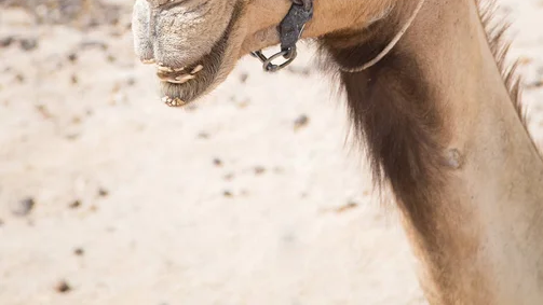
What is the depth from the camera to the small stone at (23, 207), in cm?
866.4
